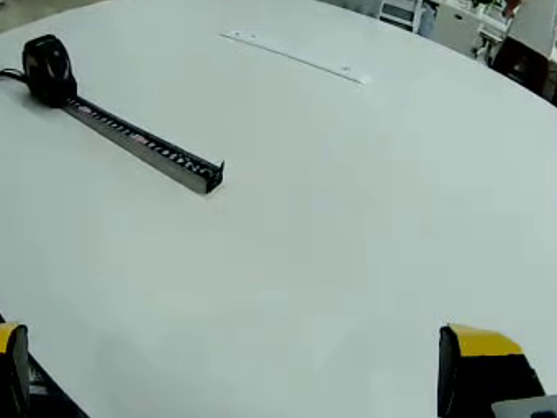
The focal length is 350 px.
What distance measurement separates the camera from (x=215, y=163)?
353 millimetres

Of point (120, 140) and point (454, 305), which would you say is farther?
point (120, 140)

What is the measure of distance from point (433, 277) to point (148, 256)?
252 mm

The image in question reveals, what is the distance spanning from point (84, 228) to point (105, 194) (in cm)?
4.4

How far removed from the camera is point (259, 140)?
39.5 centimetres

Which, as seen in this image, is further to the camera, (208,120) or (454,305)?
(208,120)

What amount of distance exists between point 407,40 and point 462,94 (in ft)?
1.13

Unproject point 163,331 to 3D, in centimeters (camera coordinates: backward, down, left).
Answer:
(-22.0, 8.6, 7.6)

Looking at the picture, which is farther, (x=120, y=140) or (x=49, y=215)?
(x=120, y=140)

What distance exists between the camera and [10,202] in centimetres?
25.6

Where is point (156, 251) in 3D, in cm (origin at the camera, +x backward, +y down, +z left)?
(-26.4, 3.5, 9.6)

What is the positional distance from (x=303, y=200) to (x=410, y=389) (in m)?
0.20

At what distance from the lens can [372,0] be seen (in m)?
1.03

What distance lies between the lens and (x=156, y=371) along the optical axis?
200mm

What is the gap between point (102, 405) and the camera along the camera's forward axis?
17.2 cm

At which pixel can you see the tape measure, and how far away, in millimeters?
[49,68], 331 millimeters

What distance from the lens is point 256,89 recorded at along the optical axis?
0.48 metres

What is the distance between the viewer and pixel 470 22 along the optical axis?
2.33 meters
